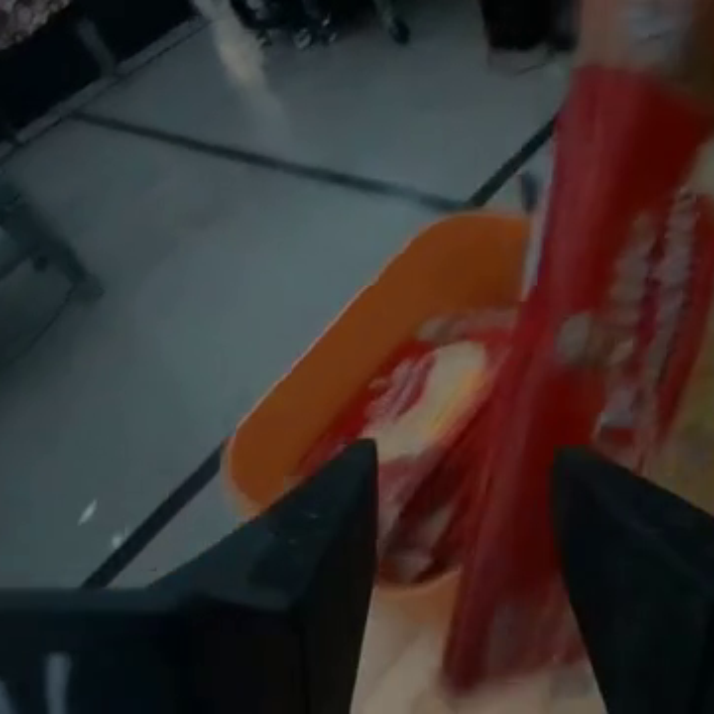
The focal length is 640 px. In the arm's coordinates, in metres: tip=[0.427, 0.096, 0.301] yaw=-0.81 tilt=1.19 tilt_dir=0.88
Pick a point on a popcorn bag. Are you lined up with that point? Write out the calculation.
Popcorn bag: pixel (703, 211)
Spot straight below the gripper: (531, 628)
Error right in the image ≈ 0.057 m
Error up in the image ≈ 0.059 m
Image right, in the arm's axes = (cos(yaw), sin(yaw)) = (cos(-0.81), sin(-0.81)) = (0.689, -0.724)
Image up, in the arm's axes = (-sin(yaw), cos(yaw)) = (0.724, 0.689)
Move = error right × image right + error up × image up = 0.057 × (0.689, -0.724) + 0.059 × (0.724, 0.689) = (0.082, -0.001) m
Target = tip + move = (0.427, 0.096) + (0.082, -0.001) = (0.509, 0.095) m
Length of the move = √(0.082² + (-0.001)²) = 0.082 m
Lined up (within 0.02 m)? 0.082 ≥ 0.02, so no
